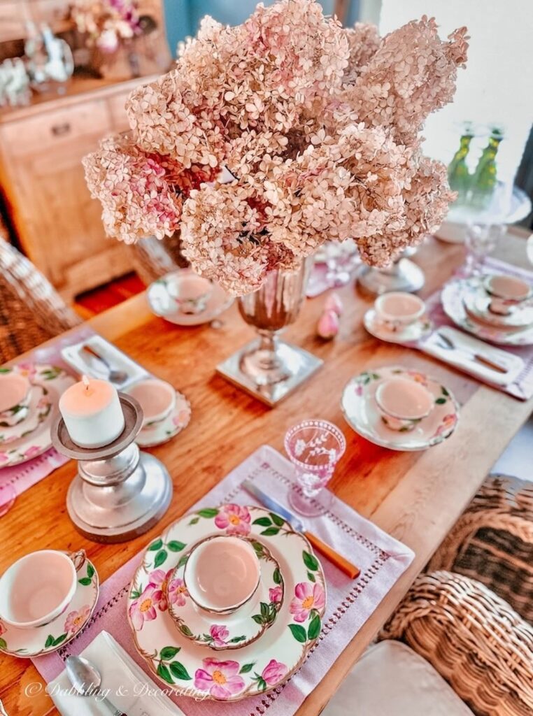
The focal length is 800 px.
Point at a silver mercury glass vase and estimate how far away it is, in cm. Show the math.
Pixel: (268, 349)
Edges: (261, 399), (286, 270)
Apparent size = √((286 − 261)² + (399 − 270)²) = 131 px
Actual size ≈ 22.3 cm
Distance = focal length × actual size ÷ apparent size = 800 × 22.3 ÷ 131 = 136.2 cm
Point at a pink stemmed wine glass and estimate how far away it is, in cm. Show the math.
Pixel: (313, 461)
Edges: (306, 515), (319, 420)
Apparent size = √((319 − 306)² + (515 − 420)²) = 96 px
Actual size ≈ 14.5 cm
Distance = focal length × actual size ÷ apparent size = 800 × 14.5 ÷ 96 = 120.8 cm
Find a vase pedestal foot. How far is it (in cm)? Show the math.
Pixel: (279, 377)
Edges: (217, 373), (322, 363)
Apparent size = √((322 − 217)² + (373 − 363)²) = 105 px
Actual size ≈ 18.2 cm
Distance = focal length × actual size ÷ apparent size = 800 × 18.2 ÷ 105 = 138.7 cm
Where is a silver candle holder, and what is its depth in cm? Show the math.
Pixel: (115, 482)
Edges: (119, 393), (124, 540)
Apparent size = √((124 − 119)² + (540 − 393)²) = 147 px
Actual size ≈ 21.1 cm
Distance = focal length × actual size ÷ apparent size = 800 × 21.1 ÷ 147 = 114.8 cm
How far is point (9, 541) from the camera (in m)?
1.136
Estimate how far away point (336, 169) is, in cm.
95.2
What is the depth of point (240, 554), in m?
1.064
